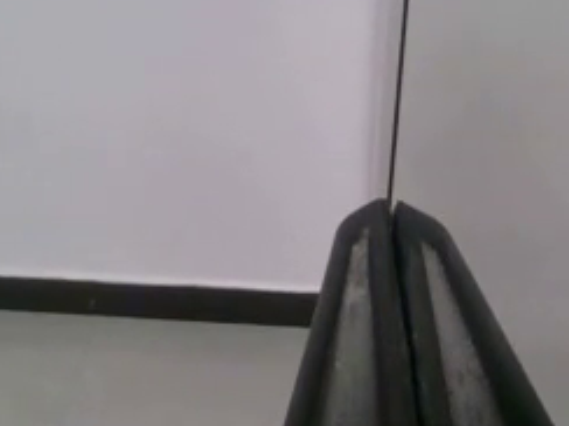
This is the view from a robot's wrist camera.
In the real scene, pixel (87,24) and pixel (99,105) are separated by 91 mm, point to point.
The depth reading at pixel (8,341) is 998 mm.
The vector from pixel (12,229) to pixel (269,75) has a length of 392 mm.
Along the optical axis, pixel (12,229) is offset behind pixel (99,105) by 134 mm.
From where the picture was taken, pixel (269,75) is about 765 mm away.
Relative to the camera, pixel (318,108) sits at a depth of 785 mm.
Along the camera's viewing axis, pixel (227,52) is 751 mm out.
